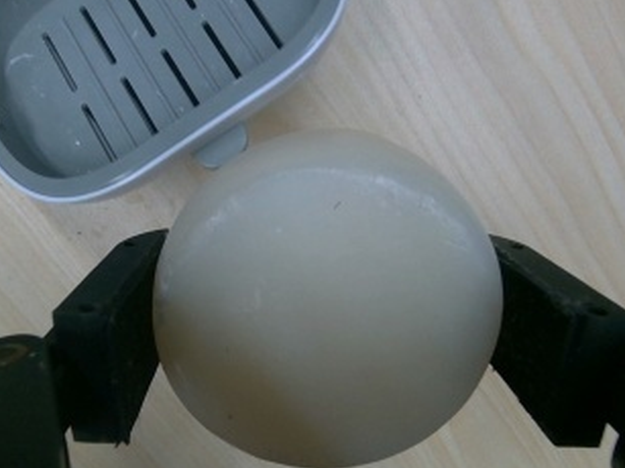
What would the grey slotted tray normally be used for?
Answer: It looks like a soap dish, used to hold a bar of soap while water drains away.
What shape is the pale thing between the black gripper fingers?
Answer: Rounded, almost circular
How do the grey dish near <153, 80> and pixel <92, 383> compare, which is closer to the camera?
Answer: pixel <92, 383>
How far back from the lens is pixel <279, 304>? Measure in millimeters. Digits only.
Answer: 75
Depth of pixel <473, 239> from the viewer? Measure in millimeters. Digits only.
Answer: 78
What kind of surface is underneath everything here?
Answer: A light wood-grain surface
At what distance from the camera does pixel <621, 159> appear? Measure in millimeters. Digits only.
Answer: 214
